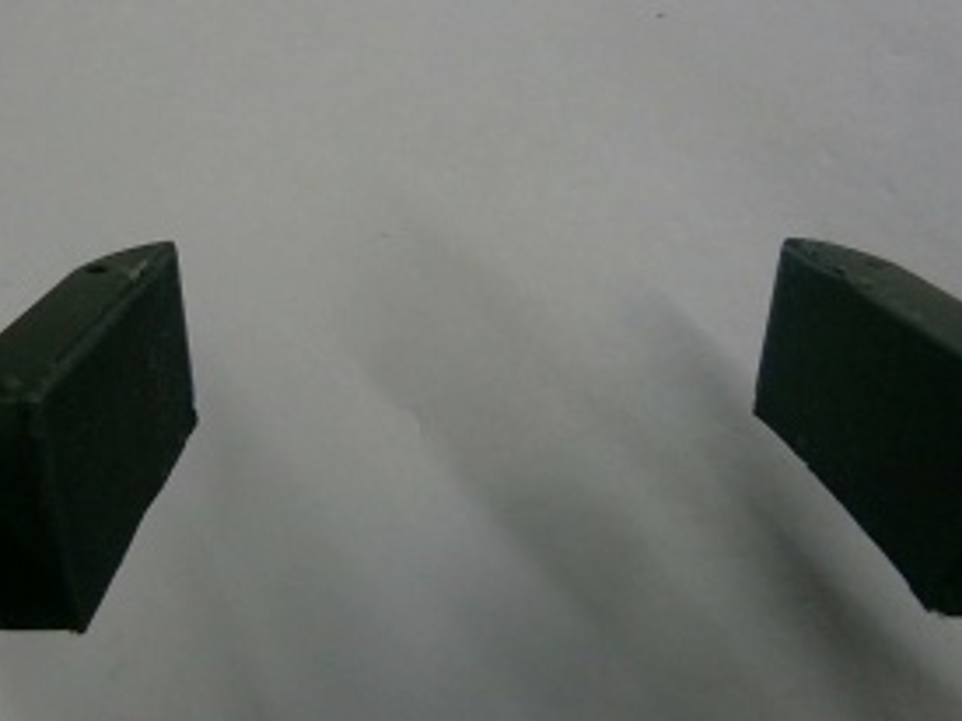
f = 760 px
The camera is 124mm above the table.
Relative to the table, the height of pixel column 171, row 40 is 0mm.
